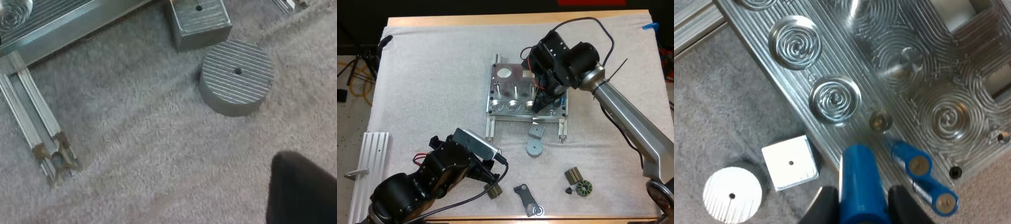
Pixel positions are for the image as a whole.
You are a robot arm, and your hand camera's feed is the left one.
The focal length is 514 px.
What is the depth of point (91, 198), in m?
0.358
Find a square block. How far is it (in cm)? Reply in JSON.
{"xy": [197, 17], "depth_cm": 38.5}
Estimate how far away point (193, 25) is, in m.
0.381
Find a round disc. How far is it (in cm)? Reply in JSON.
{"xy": [236, 78], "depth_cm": 36.2}
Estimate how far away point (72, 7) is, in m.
0.364
